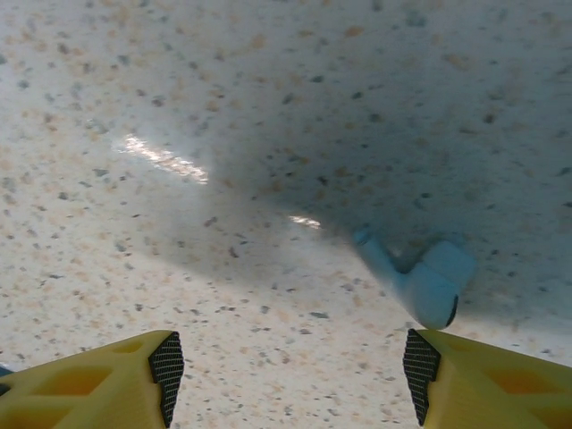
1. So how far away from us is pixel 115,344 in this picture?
About 8.0 centimetres
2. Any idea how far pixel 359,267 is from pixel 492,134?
About 4.7 centimetres
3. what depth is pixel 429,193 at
About 8.8 centimetres
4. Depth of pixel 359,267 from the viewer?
About 10.0 centimetres
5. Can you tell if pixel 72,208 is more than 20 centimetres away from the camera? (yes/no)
No
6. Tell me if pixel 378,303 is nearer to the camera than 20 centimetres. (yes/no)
Yes
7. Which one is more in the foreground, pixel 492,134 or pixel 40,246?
Pixel 492,134
